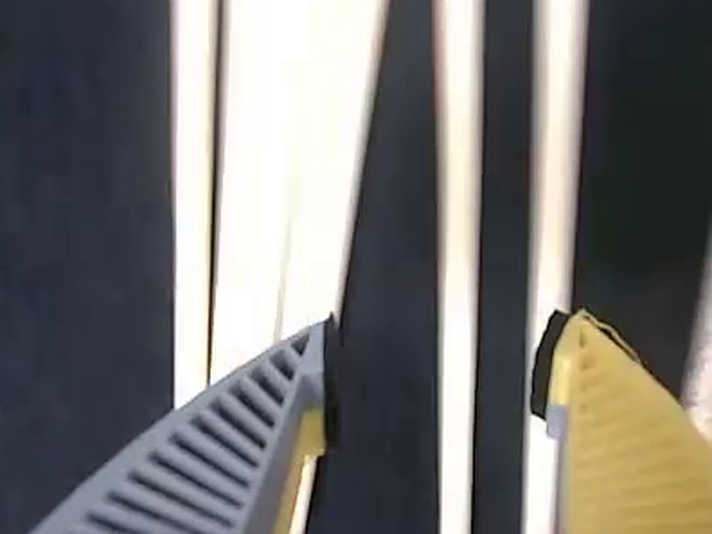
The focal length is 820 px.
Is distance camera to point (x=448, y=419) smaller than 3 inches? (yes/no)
No
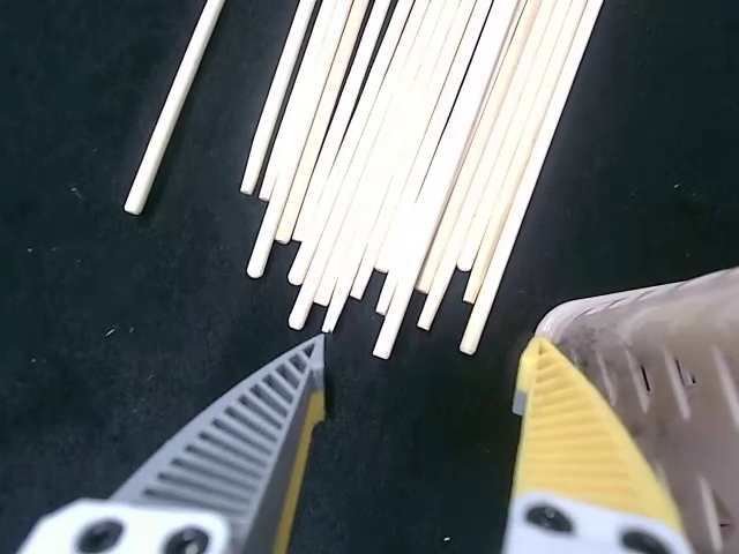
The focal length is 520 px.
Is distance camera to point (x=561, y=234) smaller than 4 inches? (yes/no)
No
